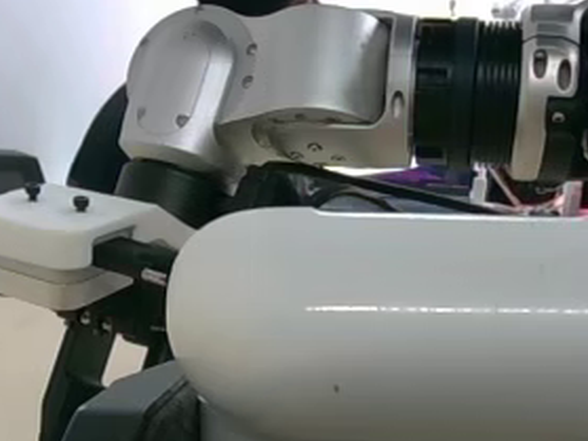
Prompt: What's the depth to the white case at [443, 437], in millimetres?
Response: 76 millimetres.

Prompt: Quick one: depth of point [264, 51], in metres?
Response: 0.313 metres.

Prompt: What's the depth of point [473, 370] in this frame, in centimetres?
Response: 7.2 centimetres.

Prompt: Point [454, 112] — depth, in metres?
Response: 0.307 metres.

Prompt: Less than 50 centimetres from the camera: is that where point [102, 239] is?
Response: Yes.

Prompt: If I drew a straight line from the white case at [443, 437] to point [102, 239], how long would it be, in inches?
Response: 7.3 inches.

